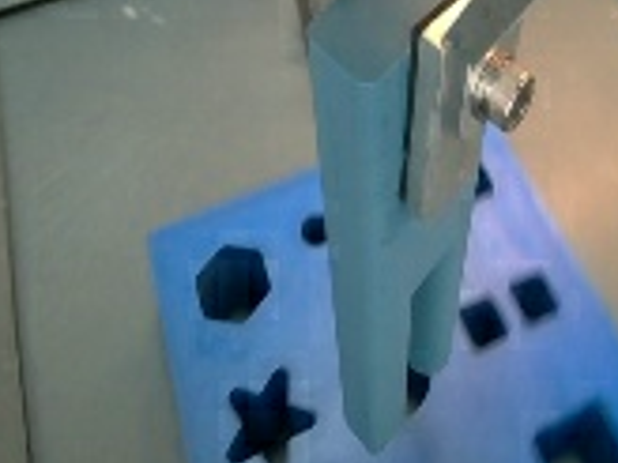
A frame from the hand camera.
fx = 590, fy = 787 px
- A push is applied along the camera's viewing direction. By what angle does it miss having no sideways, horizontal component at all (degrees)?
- 40 degrees.
